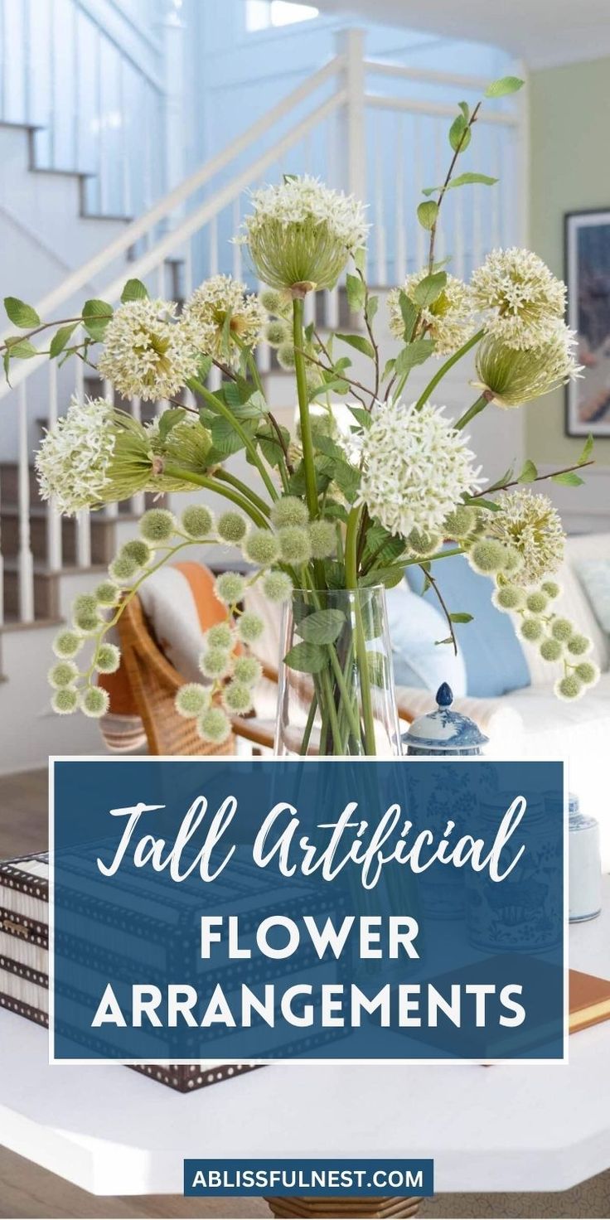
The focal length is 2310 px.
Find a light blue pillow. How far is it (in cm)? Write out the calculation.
Location: (481, 633)
Edge pixels: (441, 560), (511, 689)
Apparent size = sqrt((511 - 441)^2 + (689 - 560)^2) = 147 px
Real size: about 31.8 cm
Depth = focal length * real size / apparent size = 2310 * 31.8 / 147 = 499.7 cm
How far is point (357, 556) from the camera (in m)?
2.322
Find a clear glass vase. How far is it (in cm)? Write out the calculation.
Location: (337, 676)
Edge pixels: (335, 589), (339, 757)
Apparent size = sqrt((339 - 335)^2 + (757 - 589)^2) = 168 px
Real size: about 16.6 cm
Depth = focal length * real size / apparent size = 2310 * 16.6 / 168 = 228.2 cm
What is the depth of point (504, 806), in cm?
242.0
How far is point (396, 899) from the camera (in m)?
2.311
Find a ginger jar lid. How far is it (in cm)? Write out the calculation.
Location: (444, 728)
Edge pixels: (409, 726), (488, 738)
Apparent size = sqrt((488 - 409)^2 + (738 - 726)^2) = 80 px
Real size: about 8.9 cm
Depth = focal length * real size / apparent size = 2310 * 8.9 / 80 = 257.0 cm
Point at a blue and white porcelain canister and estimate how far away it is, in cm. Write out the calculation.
Location: (583, 865)
Edge pixels: (577, 796), (586, 919)
Apparent size = sqrt((586 - 577)^2 + (919 - 796)^2) = 123 px
Real size: about 13.8 cm
Depth = focal length * real size / apparent size = 2310 * 13.8 / 123 = 259.2 cm
